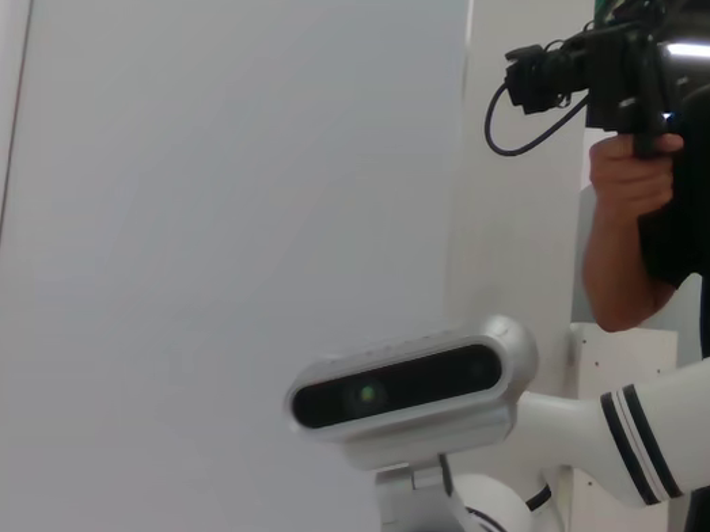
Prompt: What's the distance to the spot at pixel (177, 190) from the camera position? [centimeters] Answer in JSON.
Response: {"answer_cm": 67.5}

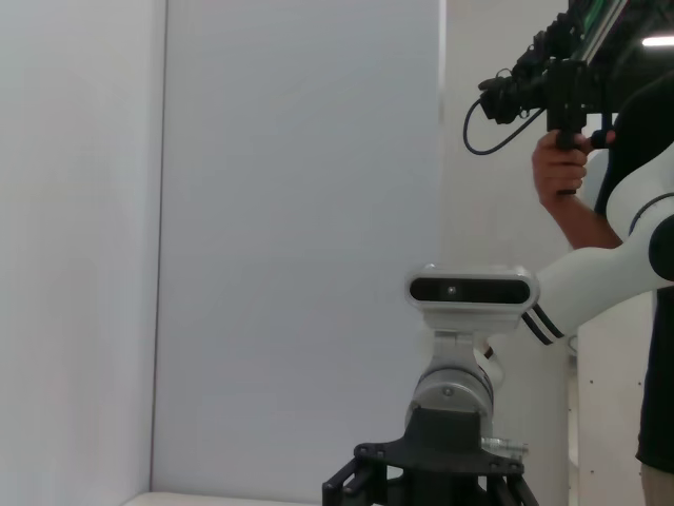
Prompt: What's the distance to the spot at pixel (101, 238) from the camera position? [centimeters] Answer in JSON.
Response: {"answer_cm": 73.0}

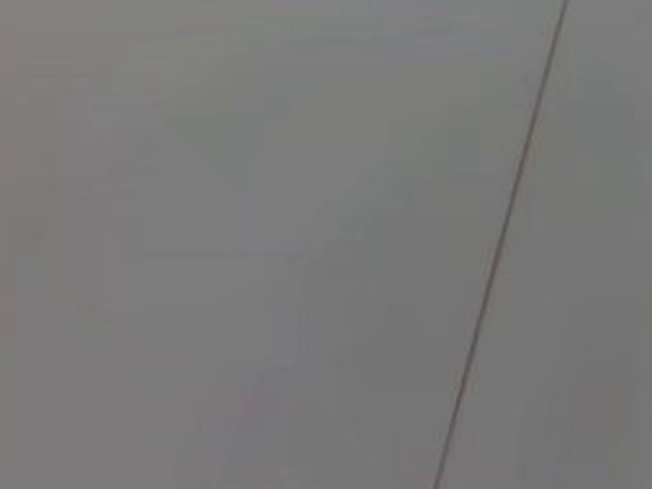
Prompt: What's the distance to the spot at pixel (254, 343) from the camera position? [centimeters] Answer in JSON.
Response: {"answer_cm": 49.7}

